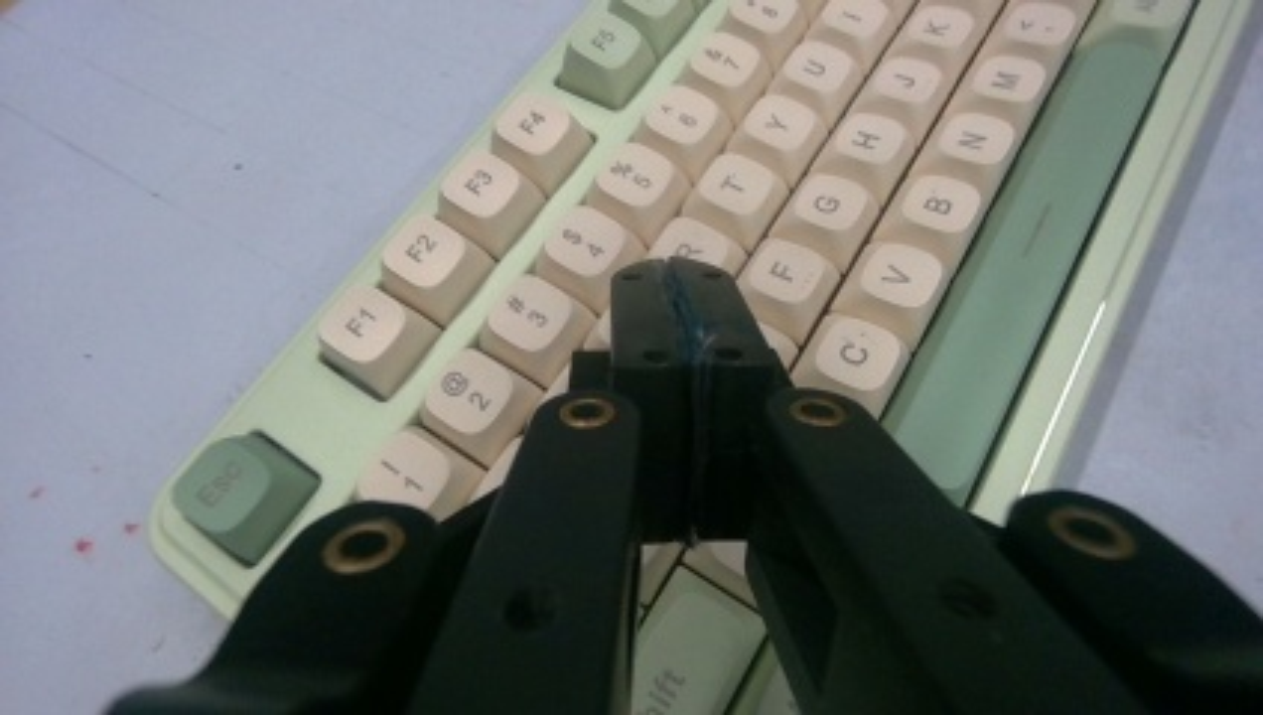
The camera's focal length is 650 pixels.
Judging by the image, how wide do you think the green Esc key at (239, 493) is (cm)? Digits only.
1.9
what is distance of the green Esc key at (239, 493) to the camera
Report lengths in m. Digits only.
0.114
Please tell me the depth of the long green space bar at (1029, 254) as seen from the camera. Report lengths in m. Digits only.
0.122
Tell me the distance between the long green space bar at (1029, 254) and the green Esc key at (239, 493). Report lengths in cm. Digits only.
15.2
